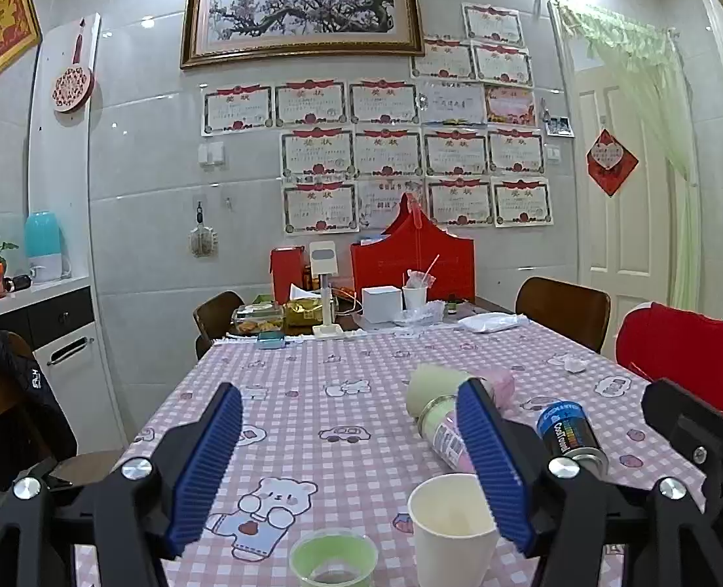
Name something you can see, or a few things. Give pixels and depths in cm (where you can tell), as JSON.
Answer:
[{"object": "small green plastic cup", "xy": [336, 567], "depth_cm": 27.9}, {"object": "white paper cup", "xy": [452, 534]}, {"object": "pink checked table", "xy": [344, 410], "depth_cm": 58.9}]

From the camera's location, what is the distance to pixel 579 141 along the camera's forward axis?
1.514m

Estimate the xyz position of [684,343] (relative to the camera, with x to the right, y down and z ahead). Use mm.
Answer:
(676, 108, 638)

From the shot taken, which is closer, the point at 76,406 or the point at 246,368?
the point at 246,368

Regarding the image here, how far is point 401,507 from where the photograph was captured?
361 millimetres

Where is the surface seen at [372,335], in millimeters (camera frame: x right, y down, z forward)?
(27, 102, 980)

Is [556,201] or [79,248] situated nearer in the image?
[79,248]

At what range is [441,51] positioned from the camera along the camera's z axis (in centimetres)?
139.3

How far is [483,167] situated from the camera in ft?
4.885

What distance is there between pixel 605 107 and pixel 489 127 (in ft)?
4.085

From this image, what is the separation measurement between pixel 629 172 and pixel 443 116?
1404mm

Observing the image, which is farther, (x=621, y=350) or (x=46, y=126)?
(x=46, y=126)

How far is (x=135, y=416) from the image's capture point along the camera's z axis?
1.493 meters

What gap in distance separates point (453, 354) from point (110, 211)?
137.9 centimetres

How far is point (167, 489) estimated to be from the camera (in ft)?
0.228

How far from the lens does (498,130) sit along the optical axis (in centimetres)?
147.1

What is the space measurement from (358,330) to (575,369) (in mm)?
540

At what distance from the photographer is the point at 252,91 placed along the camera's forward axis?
1.350 meters
